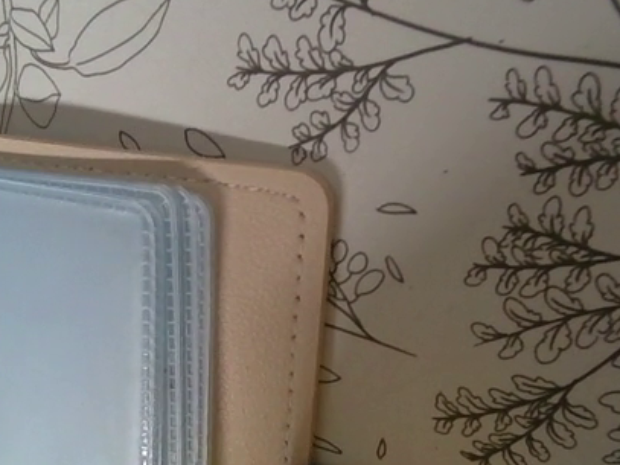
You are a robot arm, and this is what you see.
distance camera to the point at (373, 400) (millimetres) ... 84
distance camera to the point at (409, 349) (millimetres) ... 80
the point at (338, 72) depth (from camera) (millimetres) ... 76
